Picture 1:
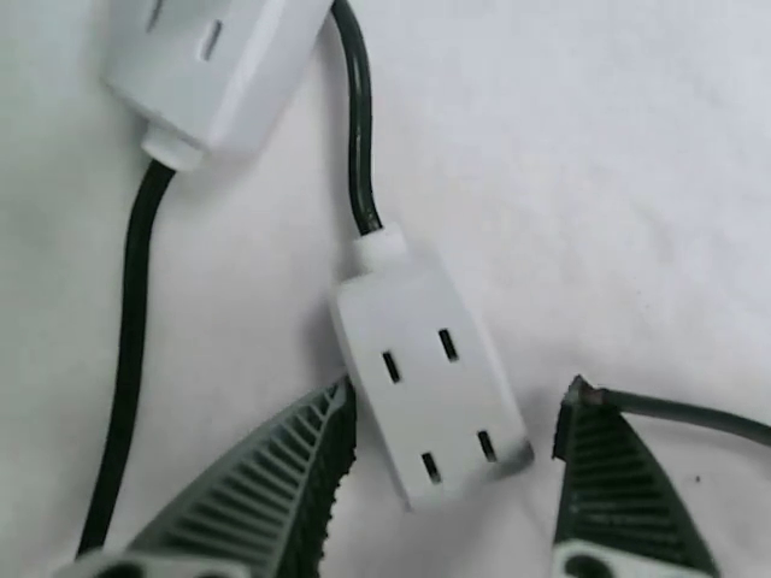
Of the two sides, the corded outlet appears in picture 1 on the left.
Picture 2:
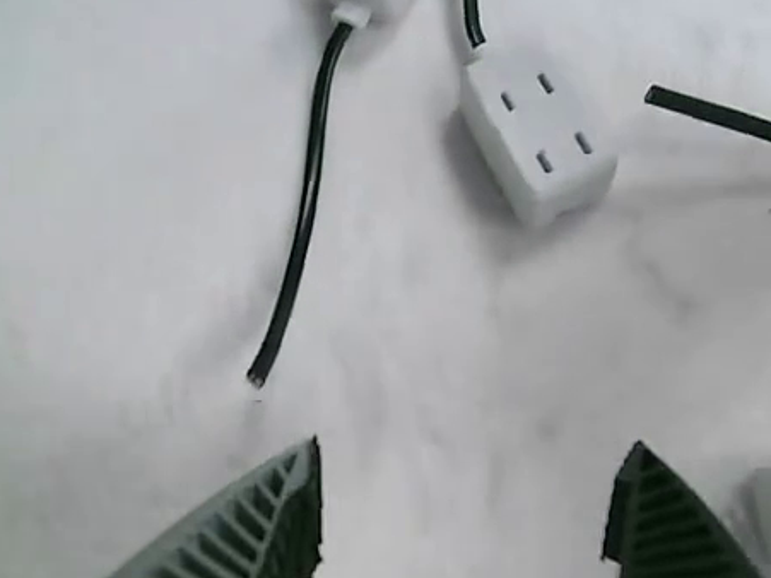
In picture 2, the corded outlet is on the right.
